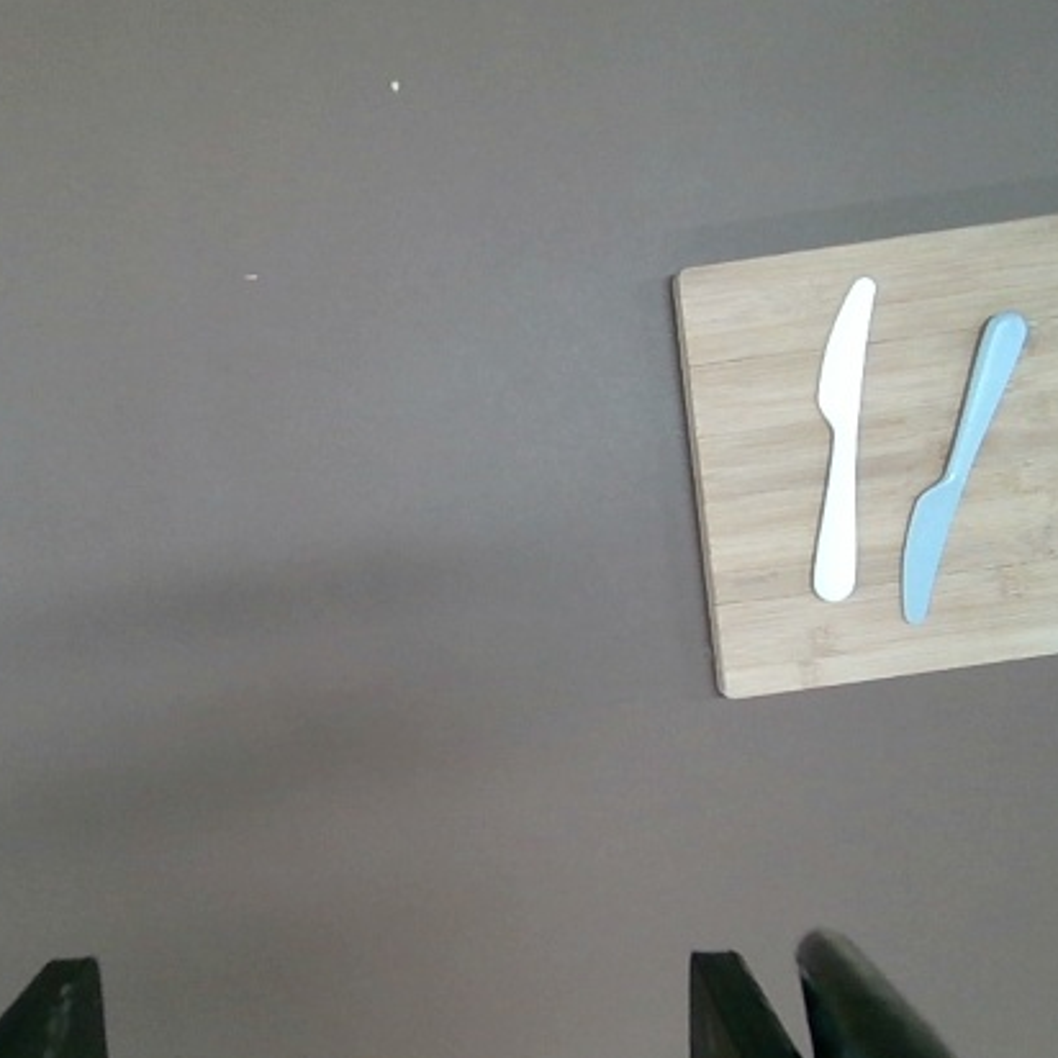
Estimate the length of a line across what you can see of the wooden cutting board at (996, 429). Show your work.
Actual size: about 23.7 cm
Edge pixels: (968, 230), (1028, 654)
Apparent size = sqrt((1028 - 968)^2 + (654 - 230)^2) = 428 px
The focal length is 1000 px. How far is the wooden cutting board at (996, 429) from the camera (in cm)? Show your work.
Distance = focal length * actual size / apparent size = 1000 * 23.7 / 428 = 55.4 cm
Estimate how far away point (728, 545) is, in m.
0.548
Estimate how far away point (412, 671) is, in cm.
56.9
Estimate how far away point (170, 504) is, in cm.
55.6
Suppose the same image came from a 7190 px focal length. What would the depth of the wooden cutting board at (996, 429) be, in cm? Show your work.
Distance = focal length * actual size / apparent size = 7190 * 23.7 / 428 = 398.1 cm
